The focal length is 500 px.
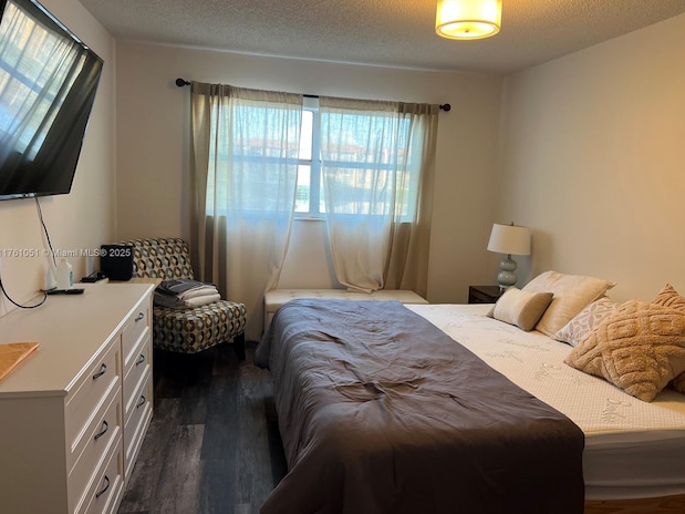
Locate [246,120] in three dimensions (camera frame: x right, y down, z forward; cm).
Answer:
(-80, -113, 409)

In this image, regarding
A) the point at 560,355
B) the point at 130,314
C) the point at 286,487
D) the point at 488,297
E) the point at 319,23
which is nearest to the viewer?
the point at 286,487

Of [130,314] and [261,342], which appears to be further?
[261,342]

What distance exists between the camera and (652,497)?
183 centimetres

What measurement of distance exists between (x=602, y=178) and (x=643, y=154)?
0.36 meters

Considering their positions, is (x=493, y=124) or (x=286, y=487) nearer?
(x=286, y=487)

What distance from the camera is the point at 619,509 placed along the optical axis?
180cm

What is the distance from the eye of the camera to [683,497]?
1.86 metres

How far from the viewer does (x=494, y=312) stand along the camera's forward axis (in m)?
3.34

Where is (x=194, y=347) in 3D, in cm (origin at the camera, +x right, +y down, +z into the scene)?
(-101, 61, 338)

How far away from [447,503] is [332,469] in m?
0.39

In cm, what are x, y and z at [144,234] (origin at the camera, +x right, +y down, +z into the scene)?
(-165, -19, 413)

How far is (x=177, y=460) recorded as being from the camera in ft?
8.22

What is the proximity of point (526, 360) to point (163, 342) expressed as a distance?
2.35m

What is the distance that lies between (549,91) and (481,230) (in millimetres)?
1404

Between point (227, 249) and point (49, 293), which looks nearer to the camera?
point (49, 293)

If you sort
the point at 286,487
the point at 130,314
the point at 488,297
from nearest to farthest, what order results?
1. the point at 286,487
2. the point at 130,314
3. the point at 488,297

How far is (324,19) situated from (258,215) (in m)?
1.69

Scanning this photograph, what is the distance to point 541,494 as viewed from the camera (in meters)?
1.67

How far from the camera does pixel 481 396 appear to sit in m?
1.95

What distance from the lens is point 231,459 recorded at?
2.54 m

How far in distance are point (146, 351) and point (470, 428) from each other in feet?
5.96

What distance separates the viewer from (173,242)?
403 centimetres
